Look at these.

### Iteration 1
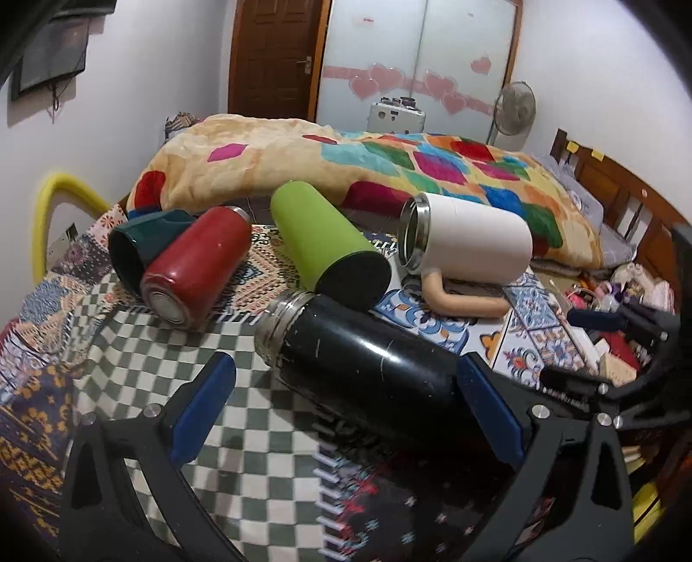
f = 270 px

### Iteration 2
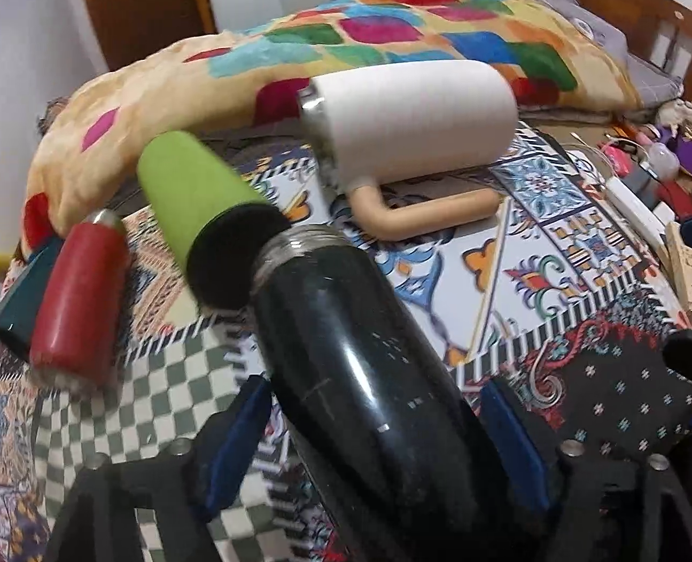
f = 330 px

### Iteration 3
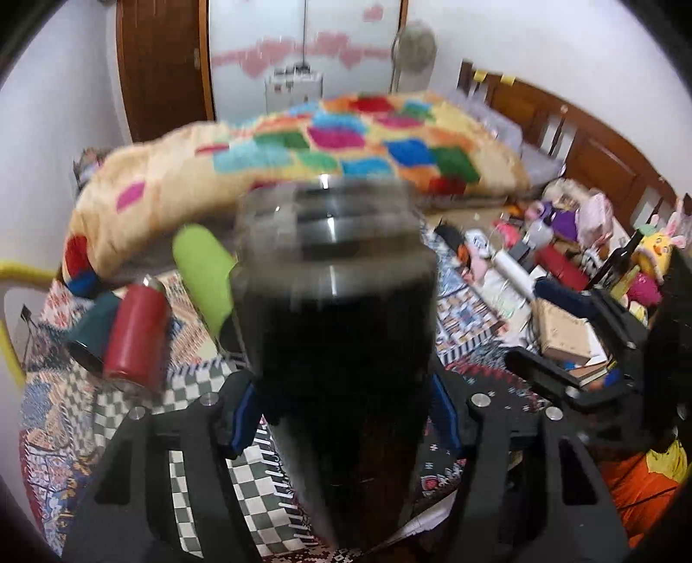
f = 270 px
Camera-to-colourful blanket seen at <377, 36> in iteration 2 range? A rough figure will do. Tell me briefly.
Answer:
Depth: 521 millimeters.
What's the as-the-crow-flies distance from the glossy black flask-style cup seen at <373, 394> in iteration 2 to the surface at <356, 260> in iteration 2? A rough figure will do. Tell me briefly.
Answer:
Roughly 51 millimeters in a straight line.
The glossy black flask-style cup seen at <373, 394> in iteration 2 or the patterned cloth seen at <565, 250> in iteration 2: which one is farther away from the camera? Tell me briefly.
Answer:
The patterned cloth.
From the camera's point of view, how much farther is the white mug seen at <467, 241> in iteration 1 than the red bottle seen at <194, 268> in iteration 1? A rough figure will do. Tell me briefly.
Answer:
Around 51 millimeters, I think.
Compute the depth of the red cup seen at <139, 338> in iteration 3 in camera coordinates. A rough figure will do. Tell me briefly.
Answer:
About 190 millimeters from the camera.
